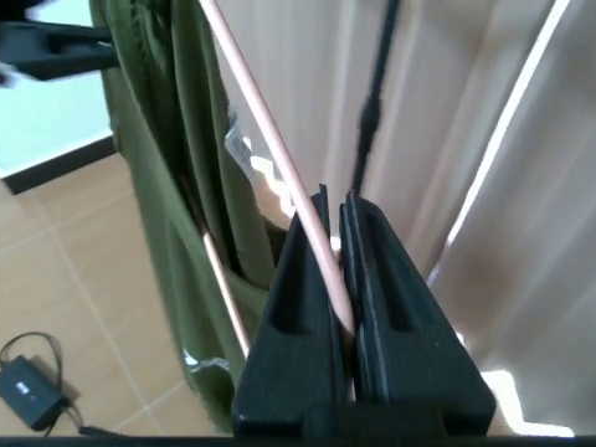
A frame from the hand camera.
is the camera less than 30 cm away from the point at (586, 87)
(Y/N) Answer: N.
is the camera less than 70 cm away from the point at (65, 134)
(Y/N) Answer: N.
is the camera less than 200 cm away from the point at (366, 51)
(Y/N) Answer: Y.
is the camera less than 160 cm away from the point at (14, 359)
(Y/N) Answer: Y.
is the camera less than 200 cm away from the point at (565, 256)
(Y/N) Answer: Y.
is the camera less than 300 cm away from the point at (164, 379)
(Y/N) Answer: Y.
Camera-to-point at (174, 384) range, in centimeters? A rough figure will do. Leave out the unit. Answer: 115
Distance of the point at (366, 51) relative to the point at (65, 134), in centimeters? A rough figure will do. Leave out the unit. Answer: 141
